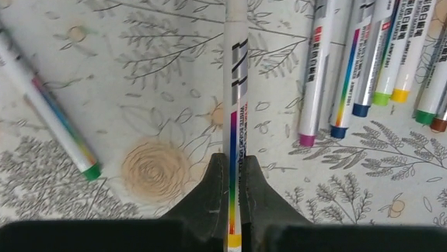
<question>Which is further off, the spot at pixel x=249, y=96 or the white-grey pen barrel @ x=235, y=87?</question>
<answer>The spot at pixel x=249, y=96</answer>
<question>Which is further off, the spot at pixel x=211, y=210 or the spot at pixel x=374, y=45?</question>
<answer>The spot at pixel x=374, y=45</answer>
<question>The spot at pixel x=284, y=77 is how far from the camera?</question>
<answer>19.2 centimeters</answer>
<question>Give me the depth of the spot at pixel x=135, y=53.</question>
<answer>18.3 centimeters</answer>
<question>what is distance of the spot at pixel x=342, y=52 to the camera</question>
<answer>19.0 centimeters</answer>
